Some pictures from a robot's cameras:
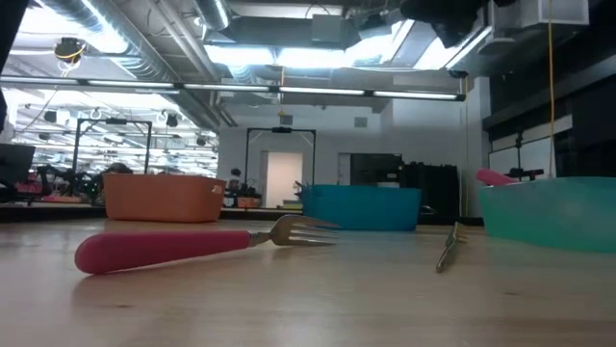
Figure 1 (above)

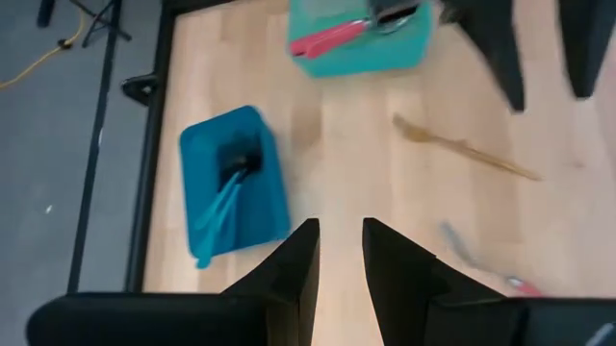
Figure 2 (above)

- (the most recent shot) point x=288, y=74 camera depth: 491 millimeters.
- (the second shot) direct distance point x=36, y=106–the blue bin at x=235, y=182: 2411 millimeters.
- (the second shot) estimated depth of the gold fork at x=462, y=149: 387 millimeters.
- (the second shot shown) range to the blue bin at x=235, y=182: 441 millimeters.
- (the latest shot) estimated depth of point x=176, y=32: 588 millimeters.
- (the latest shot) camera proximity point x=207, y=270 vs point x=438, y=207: Point x=438, y=207.
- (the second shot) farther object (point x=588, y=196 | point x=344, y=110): Point x=344, y=110.
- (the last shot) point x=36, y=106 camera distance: 2059 millimeters.
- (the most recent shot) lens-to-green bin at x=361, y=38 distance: 409 millimeters.
